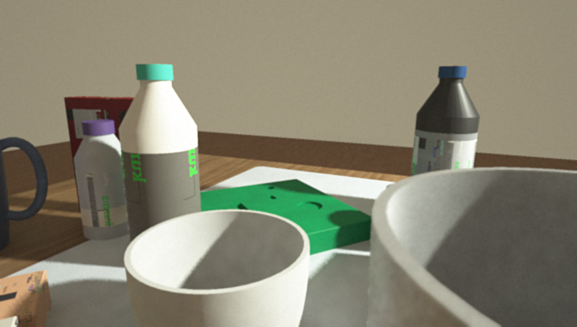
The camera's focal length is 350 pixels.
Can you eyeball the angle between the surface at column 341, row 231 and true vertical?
0°
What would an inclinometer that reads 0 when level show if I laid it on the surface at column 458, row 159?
90°
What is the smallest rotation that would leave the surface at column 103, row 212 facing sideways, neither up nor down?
0°
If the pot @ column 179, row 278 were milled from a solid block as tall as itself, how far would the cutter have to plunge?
6.1 centimetres
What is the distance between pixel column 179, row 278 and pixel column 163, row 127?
12.1 centimetres
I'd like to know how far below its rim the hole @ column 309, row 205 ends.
0.3 centimetres
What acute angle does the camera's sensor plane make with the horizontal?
77°
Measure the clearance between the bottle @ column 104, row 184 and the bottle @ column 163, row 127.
3.8 centimetres
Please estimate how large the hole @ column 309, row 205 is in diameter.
3.0 centimetres
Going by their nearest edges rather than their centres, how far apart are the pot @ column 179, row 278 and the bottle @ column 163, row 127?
5.1 centimetres
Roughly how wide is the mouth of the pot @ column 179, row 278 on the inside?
10.3 centimetres
